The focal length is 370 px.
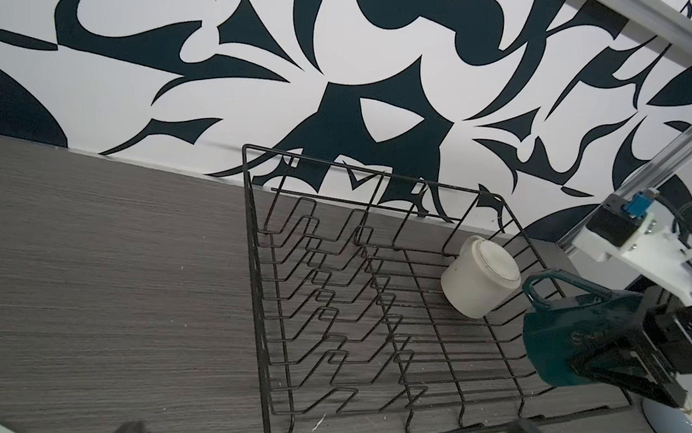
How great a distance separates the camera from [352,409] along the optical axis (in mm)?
412

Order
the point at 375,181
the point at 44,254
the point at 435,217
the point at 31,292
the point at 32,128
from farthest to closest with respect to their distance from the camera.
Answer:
1. the point at 435,217
2. the point at 375,181
3. the point at 32,128
4. the point at 44,254
5. the point at 31,292

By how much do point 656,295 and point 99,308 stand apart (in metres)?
0.516

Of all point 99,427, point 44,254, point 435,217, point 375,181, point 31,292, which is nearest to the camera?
point 99,427

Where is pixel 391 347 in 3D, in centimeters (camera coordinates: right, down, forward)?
(6.1, 16.6, 49.4)

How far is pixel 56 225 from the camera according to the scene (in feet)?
1.313

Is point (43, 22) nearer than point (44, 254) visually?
No

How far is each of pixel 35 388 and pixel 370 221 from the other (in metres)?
0.493

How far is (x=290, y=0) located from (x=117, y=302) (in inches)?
15.13

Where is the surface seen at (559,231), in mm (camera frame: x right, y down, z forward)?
(511, 37, 919)

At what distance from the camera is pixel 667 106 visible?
28.12 inches

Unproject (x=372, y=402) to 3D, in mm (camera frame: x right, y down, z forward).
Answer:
(30, 206, 428)

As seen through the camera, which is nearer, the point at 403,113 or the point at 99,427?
the point at 99,427

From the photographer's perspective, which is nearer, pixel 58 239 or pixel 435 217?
pixel 58 239

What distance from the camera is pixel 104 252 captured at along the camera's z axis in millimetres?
405

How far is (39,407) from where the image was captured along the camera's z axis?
0.290 m

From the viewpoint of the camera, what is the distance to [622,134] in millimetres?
738

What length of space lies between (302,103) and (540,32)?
355 mm

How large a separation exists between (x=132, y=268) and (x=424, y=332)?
0.397 meters

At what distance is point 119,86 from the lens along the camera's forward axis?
0.471 metres

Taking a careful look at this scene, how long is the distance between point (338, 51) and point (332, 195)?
0.242 metres

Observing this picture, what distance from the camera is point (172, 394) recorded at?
1.119 feet

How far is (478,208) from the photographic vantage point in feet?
2.607
